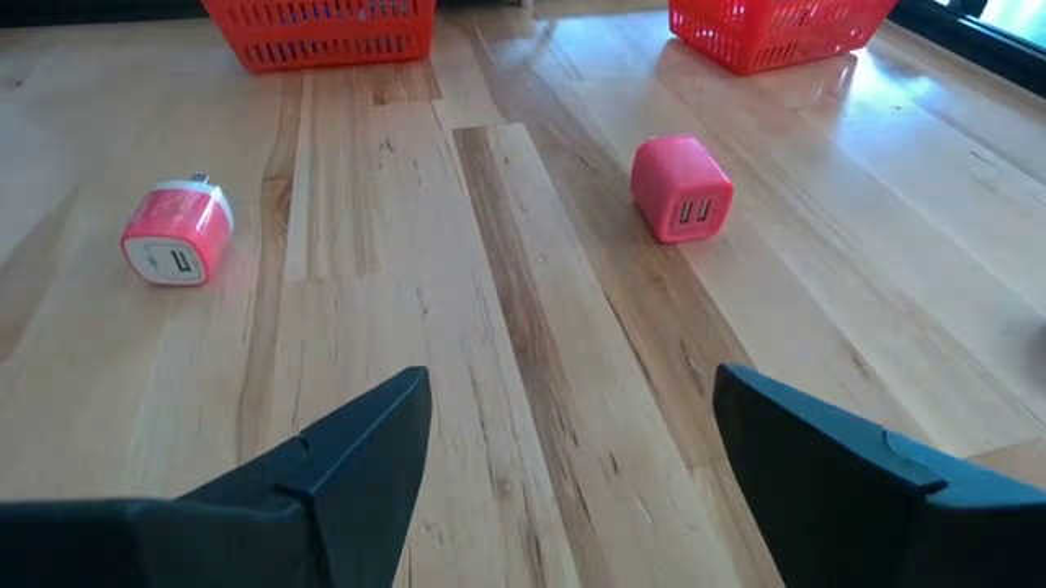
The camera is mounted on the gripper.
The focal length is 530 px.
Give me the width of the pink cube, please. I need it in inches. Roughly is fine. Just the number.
2
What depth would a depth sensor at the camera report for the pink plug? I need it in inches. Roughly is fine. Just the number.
8
